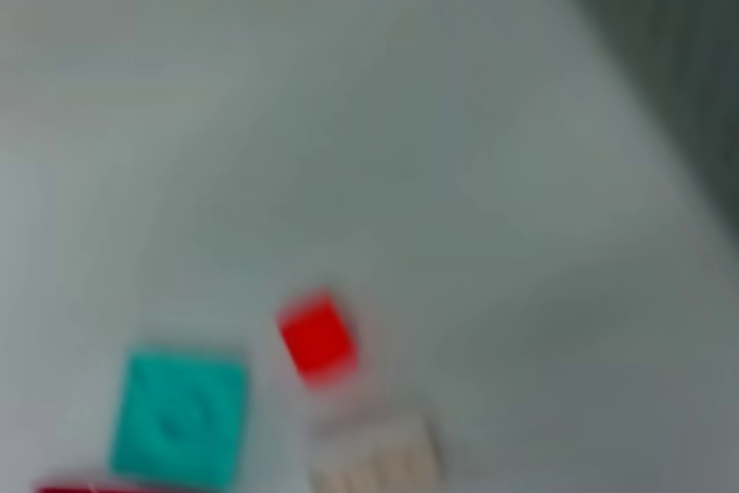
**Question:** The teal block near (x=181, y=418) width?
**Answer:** ~3.3cm

